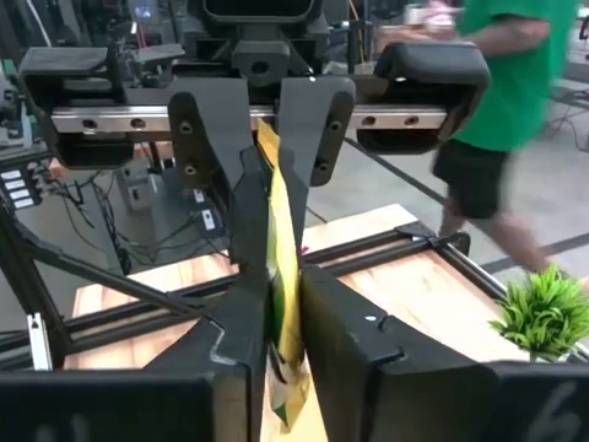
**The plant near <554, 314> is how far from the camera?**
Close to 46.9 cm.

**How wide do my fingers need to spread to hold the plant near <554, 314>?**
roughly 11.3 cm

